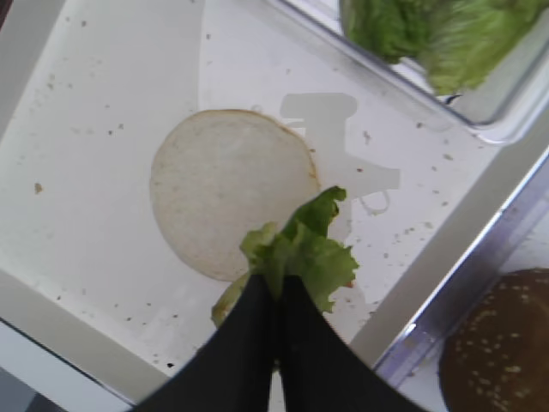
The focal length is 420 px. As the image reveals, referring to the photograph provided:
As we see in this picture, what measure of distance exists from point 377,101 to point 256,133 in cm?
6.5

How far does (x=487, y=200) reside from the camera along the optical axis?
214mm

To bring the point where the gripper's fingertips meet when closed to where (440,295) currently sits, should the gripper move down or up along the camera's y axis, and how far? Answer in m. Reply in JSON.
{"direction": "down", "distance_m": 0.024}

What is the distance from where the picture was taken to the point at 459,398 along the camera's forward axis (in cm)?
19.7

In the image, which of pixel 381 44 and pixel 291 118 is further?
pixel 291 118

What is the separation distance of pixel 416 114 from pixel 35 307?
24.7cm

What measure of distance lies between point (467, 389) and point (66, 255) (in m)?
0.231

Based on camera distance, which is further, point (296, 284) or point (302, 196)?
point (302, 196)

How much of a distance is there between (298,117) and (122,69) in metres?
0.100

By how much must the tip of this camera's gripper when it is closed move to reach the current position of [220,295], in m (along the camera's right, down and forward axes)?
(-0.034, 0.028, 0.131)

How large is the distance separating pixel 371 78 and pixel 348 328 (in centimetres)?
14.1

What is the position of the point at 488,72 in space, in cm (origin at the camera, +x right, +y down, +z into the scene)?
(9.8, -5.6, 19.6)

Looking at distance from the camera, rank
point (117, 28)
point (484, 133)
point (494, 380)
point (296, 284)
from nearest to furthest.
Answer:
point (296, 284) → point (484, 133) → point (494, 380) → point (117, 28)

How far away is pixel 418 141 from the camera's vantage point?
0.222 metres

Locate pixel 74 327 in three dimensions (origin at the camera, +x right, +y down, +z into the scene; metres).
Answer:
(-0.124, 0.082, 0.258)

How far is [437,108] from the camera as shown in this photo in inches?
8.22

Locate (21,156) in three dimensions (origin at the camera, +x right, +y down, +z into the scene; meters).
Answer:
(-0.149, -0.021, 0.247)

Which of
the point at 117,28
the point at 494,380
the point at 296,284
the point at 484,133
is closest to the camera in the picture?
the point at 296,284

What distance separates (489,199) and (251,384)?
185mm

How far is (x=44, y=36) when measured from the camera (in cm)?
22.9

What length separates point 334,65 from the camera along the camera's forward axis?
220 millimetres

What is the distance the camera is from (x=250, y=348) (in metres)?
0.081

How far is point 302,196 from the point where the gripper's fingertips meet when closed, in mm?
105

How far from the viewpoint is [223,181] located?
0.735 feet

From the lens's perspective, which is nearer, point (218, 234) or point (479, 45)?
point (479, 45)

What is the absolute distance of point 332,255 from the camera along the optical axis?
13.2cm

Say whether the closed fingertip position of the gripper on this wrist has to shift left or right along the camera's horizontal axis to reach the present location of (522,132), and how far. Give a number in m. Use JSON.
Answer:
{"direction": "right", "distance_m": 0.100}
